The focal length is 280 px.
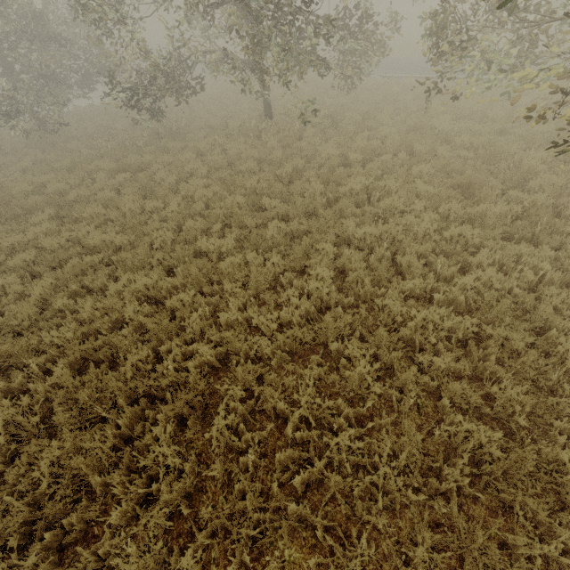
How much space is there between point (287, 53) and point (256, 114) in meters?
8.63

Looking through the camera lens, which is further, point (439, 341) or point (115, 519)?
point (439, 341)

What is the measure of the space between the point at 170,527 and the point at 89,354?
3.50 metres

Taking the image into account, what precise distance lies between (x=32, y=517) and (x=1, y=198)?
11954mm

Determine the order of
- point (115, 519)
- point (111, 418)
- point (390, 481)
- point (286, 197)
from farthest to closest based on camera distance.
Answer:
point (286, 197)
point (111, 418)
point (115, 519)
point (390, 481)

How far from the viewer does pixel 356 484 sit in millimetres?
3291

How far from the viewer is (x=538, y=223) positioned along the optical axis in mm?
6152

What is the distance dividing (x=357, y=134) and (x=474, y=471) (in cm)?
1272

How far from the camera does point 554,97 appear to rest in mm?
11391

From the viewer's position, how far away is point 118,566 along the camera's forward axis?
9.87ft

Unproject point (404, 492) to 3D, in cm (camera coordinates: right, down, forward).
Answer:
(129, 224, 307)

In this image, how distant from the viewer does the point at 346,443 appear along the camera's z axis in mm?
3418

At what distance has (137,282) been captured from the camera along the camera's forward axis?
5.94 m

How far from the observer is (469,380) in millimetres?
4254

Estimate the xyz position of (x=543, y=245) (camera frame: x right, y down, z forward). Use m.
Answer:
(5.20, -0.80, 5.73)

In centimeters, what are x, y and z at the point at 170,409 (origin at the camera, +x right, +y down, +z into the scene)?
(-160, 174, 398)

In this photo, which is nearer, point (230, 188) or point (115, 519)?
point (115, 519)

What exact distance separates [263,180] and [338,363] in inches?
283

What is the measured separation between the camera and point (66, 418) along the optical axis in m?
4.28

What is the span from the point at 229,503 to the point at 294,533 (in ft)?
2.78

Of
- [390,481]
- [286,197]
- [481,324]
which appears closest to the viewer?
[390,481]

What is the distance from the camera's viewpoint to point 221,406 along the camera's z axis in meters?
4.01

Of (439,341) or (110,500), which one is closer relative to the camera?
(110,500)
